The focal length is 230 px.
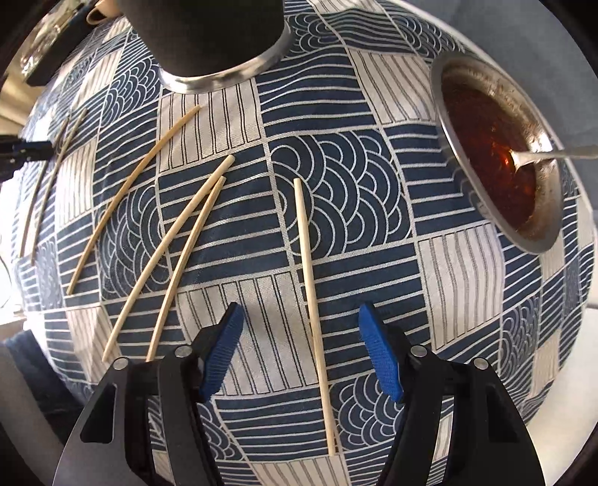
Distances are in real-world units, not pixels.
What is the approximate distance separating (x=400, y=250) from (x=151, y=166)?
0.549 feet

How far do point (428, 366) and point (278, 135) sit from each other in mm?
136

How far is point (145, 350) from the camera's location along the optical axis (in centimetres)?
12.2

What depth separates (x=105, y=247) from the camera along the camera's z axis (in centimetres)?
12.4

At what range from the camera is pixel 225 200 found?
12.3cm

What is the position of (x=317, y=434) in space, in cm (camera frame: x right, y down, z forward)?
(1.3, 12.8, 12.0)

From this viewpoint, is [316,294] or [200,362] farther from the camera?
[316,294]

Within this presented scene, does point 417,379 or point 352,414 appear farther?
point 352,414

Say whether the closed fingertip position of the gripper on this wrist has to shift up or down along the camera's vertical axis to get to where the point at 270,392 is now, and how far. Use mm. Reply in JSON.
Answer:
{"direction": "down", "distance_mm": 52}

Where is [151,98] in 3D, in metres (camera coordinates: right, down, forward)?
(-0.118, -0.121, 0.127)

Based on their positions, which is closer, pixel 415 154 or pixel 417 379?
pixel 417 379

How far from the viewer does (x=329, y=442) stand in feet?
0.39

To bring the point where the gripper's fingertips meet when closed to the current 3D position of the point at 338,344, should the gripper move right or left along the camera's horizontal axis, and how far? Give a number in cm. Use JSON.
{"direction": "right", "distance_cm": 2.1}

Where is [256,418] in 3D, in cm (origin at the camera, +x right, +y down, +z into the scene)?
(-2.8, 11.3, 12.0)

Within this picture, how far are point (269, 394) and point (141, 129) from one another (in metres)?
0.21

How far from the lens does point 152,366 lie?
0.07 metres

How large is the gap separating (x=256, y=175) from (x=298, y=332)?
9.1 cm

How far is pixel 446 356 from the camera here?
0.393 ft

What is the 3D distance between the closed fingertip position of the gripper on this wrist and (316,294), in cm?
1.6

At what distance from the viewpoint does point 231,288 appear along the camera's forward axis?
122 millimetres

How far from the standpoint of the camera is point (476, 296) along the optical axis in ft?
0.40

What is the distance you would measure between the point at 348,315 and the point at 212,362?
0.08 meters

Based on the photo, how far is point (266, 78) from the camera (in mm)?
125

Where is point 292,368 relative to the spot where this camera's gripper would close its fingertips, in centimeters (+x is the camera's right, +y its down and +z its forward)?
(-0.5, 3.4, -0.8)

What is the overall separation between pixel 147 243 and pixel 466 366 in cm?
17.9
